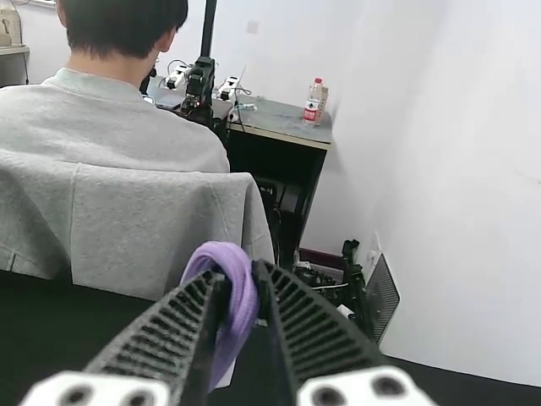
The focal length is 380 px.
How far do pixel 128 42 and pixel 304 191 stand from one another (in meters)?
1.65

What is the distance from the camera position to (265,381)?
48.3 cm

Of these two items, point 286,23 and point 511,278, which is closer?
point 511,278

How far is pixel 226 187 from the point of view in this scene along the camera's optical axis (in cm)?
62.4

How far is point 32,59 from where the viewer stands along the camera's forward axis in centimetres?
231.7

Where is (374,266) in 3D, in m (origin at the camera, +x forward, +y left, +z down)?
(1.911, -0.551, 0.336)

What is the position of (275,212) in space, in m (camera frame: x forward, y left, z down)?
(2.208, -0.060, 0.081)

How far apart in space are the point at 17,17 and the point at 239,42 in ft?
4.30

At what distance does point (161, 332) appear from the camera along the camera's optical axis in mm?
98

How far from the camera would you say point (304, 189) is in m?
2.16

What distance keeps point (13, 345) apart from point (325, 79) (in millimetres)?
2018

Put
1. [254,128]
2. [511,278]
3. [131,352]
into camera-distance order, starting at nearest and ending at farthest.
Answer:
1. [131,352]
2. [511,278]
3. [254,128]

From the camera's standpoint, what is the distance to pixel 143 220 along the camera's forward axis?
58.2 centimetres

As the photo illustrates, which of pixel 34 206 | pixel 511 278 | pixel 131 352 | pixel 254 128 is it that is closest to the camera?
pixel 131 352

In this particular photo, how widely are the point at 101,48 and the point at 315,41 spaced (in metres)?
1.72

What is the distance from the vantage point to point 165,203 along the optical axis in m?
0.58

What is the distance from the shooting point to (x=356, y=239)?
2408 mm

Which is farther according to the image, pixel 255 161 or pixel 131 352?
pixel 255 161

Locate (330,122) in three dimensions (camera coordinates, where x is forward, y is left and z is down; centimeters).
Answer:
(212.9, -36.9, -42.8)

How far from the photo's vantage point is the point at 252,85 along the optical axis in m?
2.20

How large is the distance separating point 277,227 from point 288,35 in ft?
3.51

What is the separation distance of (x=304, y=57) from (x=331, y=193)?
2.586ft
